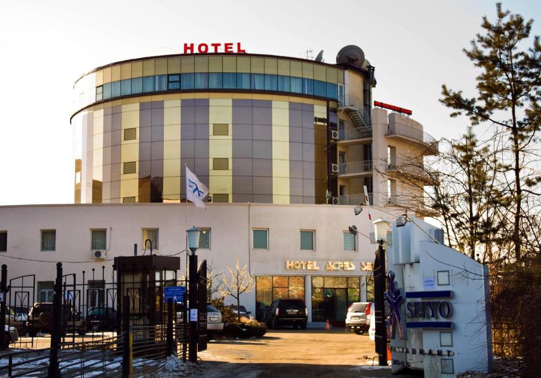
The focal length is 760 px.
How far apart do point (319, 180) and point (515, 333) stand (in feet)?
158

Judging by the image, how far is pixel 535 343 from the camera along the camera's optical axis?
11.4m

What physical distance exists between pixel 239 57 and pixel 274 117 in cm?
585

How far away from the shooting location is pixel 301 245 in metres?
55.3

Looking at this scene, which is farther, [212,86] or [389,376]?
[212,86]

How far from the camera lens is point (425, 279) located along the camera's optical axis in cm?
1705

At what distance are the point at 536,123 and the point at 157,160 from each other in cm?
4307

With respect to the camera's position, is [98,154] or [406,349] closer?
[406,349]

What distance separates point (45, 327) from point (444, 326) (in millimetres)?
24979

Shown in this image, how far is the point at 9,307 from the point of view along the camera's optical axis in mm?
26443

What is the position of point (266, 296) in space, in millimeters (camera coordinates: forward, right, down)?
(54217, -319, 7657)

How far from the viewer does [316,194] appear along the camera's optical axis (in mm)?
61219

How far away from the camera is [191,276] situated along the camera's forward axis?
69.5ft

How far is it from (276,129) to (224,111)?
435cm

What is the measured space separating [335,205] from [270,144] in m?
7.76

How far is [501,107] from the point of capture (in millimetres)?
20934

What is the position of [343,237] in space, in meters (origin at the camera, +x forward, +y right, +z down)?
(55.78, 5.32, 3.55)

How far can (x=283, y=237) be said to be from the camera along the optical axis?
54.9 m

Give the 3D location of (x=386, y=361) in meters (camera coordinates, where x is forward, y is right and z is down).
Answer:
(20.99, 3.21, 4.76)

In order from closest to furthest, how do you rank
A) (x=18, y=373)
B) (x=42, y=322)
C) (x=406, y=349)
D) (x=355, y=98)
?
(x=18, y=373), (x=406, y=349), (x=42, y=322), (x=355, y=98)

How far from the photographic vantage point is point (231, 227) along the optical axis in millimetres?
54444

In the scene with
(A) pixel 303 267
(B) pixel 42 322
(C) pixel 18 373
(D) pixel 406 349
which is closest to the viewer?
(C) pixel 18 373
